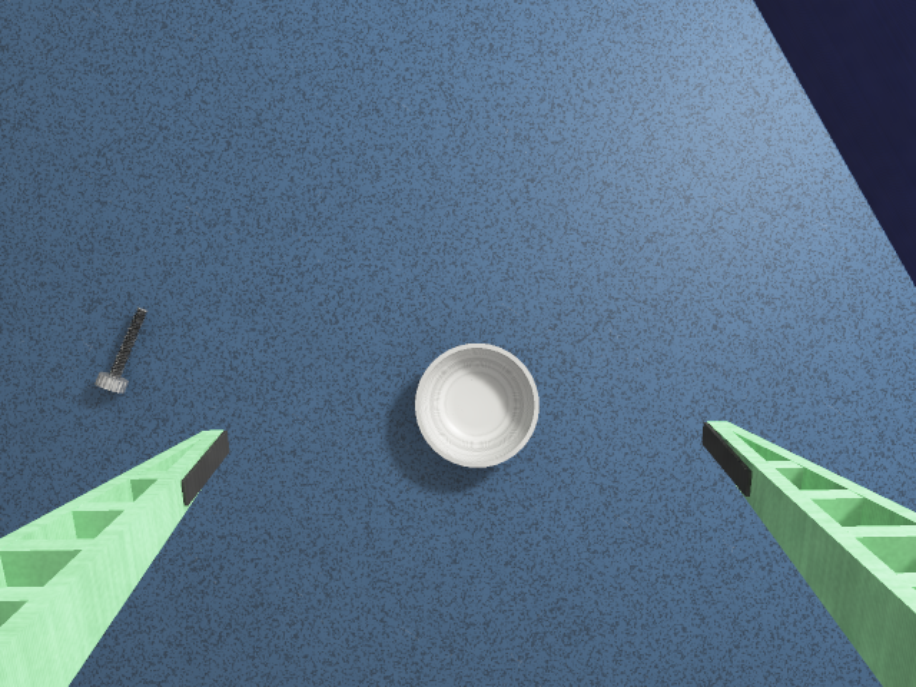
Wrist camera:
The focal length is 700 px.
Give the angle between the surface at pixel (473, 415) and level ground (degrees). 0
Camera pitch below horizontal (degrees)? 87
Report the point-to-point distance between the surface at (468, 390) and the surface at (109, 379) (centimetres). 23.8
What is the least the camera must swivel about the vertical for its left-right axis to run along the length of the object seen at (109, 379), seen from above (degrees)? 68
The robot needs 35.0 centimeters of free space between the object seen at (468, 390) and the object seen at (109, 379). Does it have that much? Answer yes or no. no
